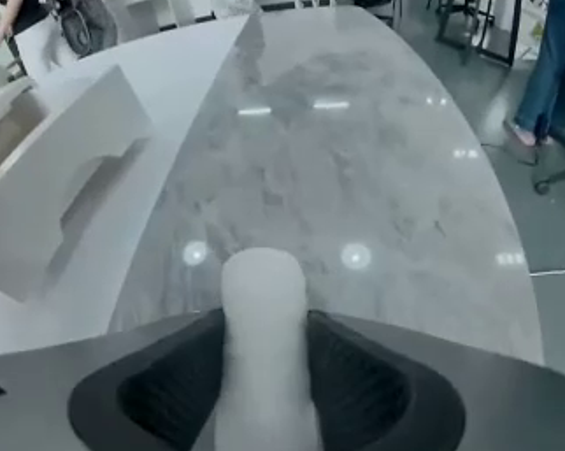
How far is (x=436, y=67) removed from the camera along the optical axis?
1.325 m

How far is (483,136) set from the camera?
1.055 metres

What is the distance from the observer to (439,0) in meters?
1.804

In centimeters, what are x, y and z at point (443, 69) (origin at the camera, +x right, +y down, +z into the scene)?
(99.2, -91.2, 130.1)

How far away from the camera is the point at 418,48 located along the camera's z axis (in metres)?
1.448

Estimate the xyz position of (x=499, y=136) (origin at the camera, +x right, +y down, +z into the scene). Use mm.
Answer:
(1055, -395, 1036)

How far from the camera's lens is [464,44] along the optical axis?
138.1 centimetres

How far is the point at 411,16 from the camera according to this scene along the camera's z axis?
1.697m

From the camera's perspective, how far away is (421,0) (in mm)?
1852

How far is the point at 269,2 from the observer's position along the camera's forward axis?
263.1 cm

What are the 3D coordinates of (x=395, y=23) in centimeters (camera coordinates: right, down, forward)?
(93.3, -157.3, 166.1)

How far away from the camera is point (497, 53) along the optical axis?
4.172ft
